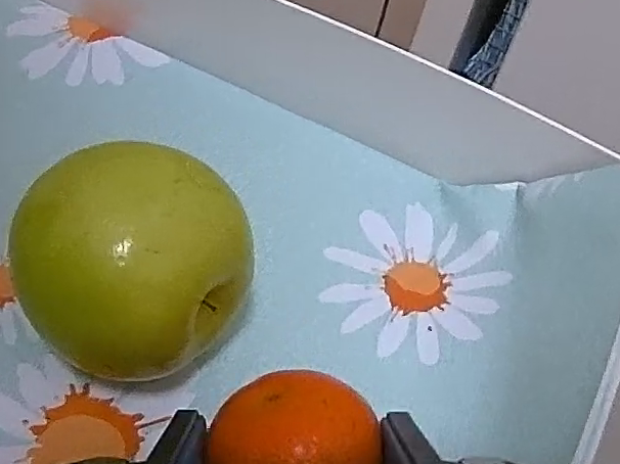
Input: If the green apple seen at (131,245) gets towed away from the middle of the image, which side goes first, right or left?
Output: left
Input: Suppose the green apple gets bumped leftward in the photo. Does that move it toward the centre?
Output: no
